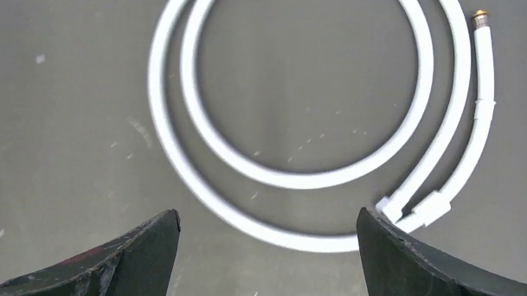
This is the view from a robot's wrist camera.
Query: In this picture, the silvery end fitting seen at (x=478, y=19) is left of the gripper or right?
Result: right
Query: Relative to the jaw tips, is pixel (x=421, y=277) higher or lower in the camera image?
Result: lower
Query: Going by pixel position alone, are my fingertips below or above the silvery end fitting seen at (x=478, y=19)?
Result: below
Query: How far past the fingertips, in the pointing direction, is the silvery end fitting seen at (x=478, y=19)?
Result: around 247 mm
